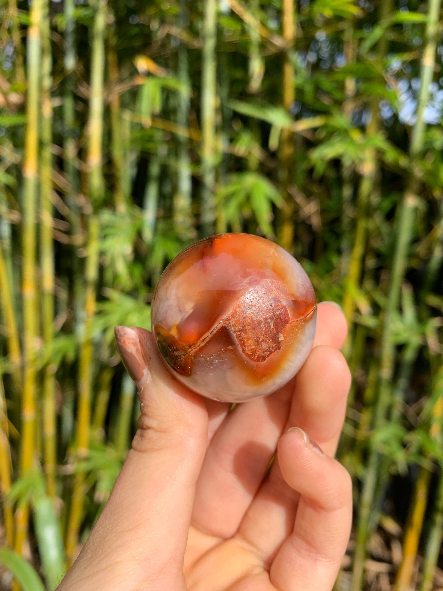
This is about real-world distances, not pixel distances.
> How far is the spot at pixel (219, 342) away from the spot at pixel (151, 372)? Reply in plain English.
Going straight from the spot at pixel (219, 342) to the spot at pixel (151, 372) covers 1 in.
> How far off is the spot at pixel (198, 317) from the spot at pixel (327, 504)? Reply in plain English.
The vector from the spot at pixel (327, 504) to the spot at pixel (198, 317) has a length of 3 in.
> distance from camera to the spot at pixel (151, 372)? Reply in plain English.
The camera is separated from the spot at pixel (151, 372) by 7 in.
